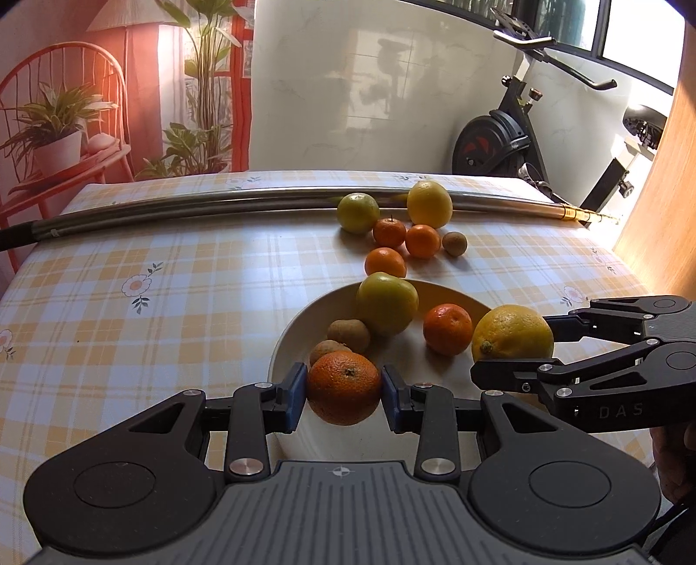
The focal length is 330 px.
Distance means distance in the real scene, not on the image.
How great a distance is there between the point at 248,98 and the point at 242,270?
100.8cm

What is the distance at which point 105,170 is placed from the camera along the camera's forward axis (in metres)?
0.666

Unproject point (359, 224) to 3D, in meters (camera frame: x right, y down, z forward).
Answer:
(0.019, -0.076, 0.348)

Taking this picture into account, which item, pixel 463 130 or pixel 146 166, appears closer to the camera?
pixel 146 166

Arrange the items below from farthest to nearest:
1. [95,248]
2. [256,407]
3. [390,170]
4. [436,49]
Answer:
[390,170] > [436,49] > [95,248] > [256,407]

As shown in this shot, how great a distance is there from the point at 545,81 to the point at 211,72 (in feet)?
4.644

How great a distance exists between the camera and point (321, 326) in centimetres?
23.5

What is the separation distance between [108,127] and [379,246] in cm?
81.2

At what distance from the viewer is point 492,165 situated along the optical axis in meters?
1.169

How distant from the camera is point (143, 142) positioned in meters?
0.743

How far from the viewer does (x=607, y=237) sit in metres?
0.501

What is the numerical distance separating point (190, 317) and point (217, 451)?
0.393 feet

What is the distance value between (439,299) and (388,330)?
62 millimetres

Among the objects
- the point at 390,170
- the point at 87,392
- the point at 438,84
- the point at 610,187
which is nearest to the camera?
the point at 87,392

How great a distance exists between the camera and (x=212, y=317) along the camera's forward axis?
0.823ft

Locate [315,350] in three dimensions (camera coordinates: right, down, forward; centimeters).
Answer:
(-1.7, 3.6, 20.8)

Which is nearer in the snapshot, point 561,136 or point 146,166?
point 146,166

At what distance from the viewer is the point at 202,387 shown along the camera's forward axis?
20.2 cm

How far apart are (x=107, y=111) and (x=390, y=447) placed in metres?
0.952

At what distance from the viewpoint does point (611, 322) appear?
16.0 centimetres

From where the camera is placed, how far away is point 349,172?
52.0 cm

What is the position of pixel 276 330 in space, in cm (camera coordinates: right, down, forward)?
(-5.2, 2.8, 25.1)

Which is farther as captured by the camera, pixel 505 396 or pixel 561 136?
pixel 561 136
